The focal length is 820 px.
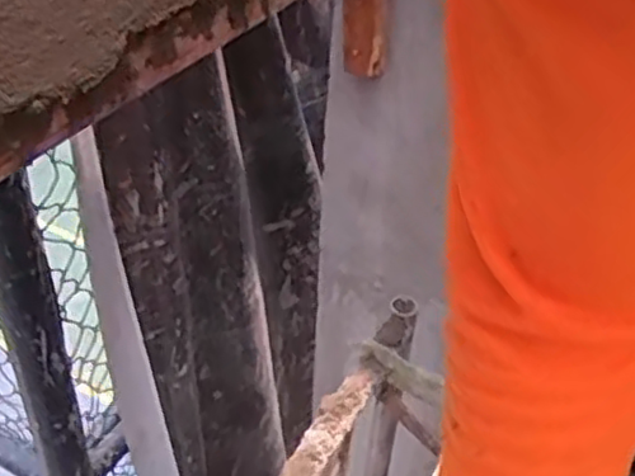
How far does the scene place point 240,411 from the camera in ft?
6.041

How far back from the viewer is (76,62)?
1.848ft

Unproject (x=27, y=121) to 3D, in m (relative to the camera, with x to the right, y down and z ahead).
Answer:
(-0.195, -0.079, 0.554)

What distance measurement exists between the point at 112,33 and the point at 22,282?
708 mm

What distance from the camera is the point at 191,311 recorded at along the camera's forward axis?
1.554 meters

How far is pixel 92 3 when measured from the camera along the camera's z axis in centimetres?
55.5

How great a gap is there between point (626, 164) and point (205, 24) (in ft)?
1.631

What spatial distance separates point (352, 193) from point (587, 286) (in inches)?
37.65

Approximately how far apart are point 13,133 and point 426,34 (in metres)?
0.729

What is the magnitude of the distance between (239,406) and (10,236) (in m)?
0.828

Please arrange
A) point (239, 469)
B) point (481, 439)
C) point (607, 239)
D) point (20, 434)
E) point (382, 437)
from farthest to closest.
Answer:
point (239, 469) > point (20, 434) > point (382, 437) > point (481, 439) > point (607, 239)

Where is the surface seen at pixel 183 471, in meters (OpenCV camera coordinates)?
(-0.294, 0.514, 1.797)

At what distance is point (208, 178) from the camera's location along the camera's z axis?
1388 millimetres

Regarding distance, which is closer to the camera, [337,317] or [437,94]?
[437,94]

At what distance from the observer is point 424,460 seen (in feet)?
5.471

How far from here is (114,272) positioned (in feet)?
4.741

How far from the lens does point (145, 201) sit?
1.344m

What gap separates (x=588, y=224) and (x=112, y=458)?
154.3 centimetres

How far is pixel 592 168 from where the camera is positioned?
0.907 feet

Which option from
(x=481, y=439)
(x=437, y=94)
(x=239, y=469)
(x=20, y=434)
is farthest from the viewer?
(x=239, y=469)

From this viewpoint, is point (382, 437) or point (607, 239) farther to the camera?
point (382, 437)

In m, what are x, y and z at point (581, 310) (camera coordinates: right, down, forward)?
(0.102, 0.028, 0.315)

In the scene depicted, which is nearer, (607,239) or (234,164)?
(607,239)
